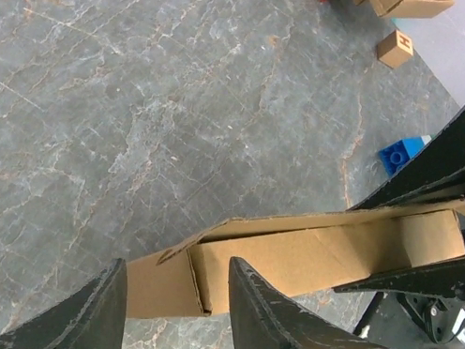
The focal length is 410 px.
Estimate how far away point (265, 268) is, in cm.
18.0
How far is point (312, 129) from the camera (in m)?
0.432
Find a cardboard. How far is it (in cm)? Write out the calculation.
Position in the image: (395, 47)
Edges: (385, 38), (405, 61)
Apparent span = √((405 - 385)² + (61 - 38)²) = 30 px
Actual span ≈ 4.1 cm
Distance from the camera = focal length × actual span / apparent span = 410 × 4.1 / 30 = 56.0 cm
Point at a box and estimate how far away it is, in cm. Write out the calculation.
Position in the image: (314, 252)
Edges: (285, 216), (303, 293)
Apparent span = √((303 - 285)² + (293 - 216)²) = 79 px
Actual span ≈ 3.7 cm
Distance from the camera = focal length × actual span / apparent span = 410 × 3.7 / 79 = 19.2 cm
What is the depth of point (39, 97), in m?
0.306
